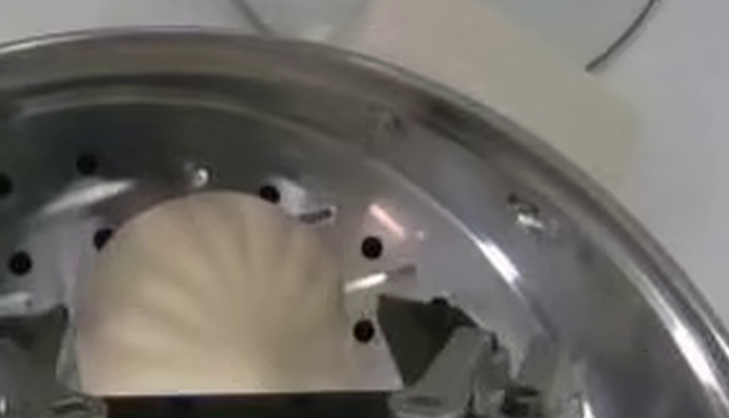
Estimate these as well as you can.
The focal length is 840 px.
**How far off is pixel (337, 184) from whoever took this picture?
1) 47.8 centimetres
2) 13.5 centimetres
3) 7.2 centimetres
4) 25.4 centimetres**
4) 25.4 centimetres

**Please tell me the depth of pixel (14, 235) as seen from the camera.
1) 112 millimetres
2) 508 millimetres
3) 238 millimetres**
3) 238 millimetres

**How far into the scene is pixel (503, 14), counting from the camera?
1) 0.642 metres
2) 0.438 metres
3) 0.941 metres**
2) 0.438 metres

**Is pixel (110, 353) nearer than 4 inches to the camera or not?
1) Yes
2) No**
2) No

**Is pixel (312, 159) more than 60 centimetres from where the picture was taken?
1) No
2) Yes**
1) No

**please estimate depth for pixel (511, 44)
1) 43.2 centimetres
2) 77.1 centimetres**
1) 43.2 centimetres

